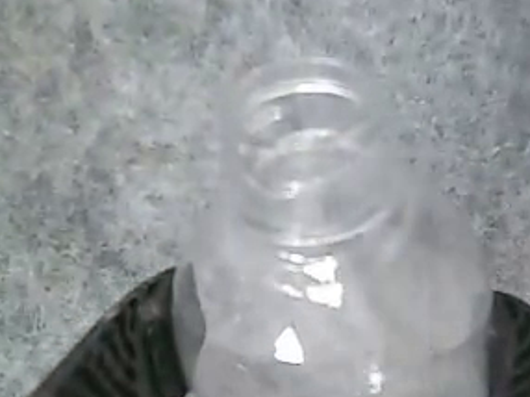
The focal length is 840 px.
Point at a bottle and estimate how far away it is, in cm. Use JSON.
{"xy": [334, 297], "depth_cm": 12.2}
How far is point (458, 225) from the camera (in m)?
0.178
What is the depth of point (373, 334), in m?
0.121
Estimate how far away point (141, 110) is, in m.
0.169
